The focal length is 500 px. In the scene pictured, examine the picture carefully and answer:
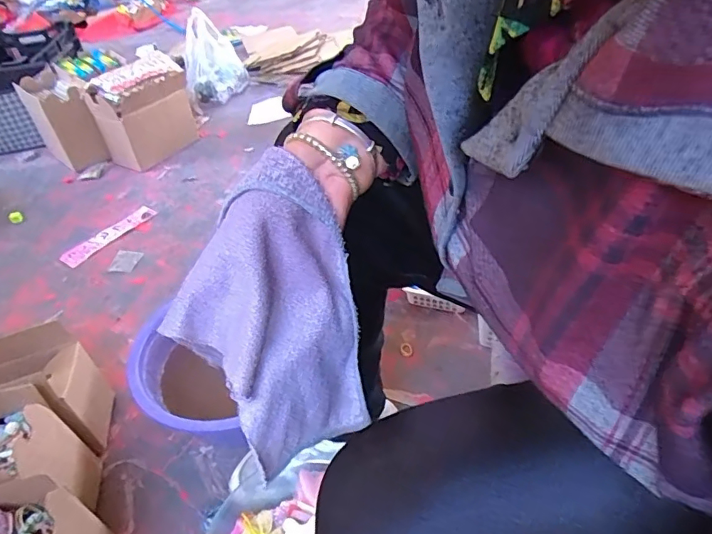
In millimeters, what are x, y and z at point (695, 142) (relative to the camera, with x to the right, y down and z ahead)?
(82, -30, 123)

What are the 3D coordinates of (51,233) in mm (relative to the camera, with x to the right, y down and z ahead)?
(-742, -82, 1184)

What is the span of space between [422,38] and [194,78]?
66.81 inches

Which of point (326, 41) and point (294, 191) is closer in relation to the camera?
point (294, 191)

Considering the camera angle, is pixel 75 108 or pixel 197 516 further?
pixel 75 108

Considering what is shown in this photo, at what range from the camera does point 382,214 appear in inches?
18.41

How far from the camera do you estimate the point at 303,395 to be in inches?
13.35

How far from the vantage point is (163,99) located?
4.613 feet

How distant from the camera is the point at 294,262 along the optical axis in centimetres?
32.2

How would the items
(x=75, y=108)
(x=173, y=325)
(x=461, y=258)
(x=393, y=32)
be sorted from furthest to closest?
(x=75, y=108)
(x=393, y=32)
(x=173, y=325)
(x=461, y=258)

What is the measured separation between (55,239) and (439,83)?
1.228 metres

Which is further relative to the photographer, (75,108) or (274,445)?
(75,108)

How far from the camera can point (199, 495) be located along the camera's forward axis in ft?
2.221

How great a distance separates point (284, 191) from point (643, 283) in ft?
0.665

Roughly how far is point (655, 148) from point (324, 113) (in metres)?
0.236

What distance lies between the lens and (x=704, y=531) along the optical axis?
199mm

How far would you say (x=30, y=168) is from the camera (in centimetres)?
144.2

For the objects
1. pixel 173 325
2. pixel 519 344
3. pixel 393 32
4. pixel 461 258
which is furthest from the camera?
pixel 393 32

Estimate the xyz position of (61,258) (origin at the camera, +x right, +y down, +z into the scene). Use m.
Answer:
(-0.665, -0.019, 1.100)

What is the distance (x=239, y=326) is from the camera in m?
0.303

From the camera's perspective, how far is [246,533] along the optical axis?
560 millimetres

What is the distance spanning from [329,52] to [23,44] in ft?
4.766

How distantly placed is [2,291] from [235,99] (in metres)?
1.005
